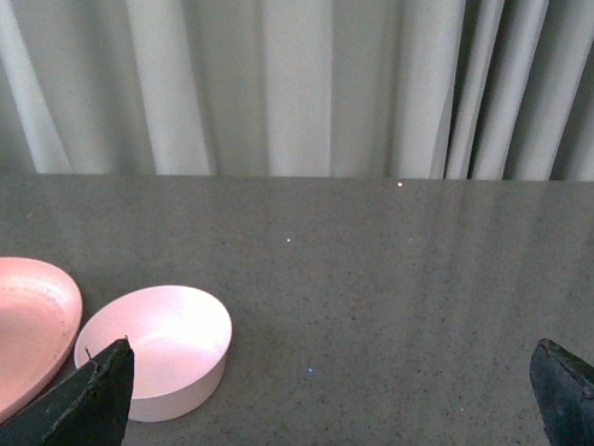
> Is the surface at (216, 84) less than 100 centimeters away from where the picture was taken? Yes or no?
yes
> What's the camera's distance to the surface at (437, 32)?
58.6 centimeters
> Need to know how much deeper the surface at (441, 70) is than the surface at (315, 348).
18.6 centimeters
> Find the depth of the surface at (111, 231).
59.4 centimeters
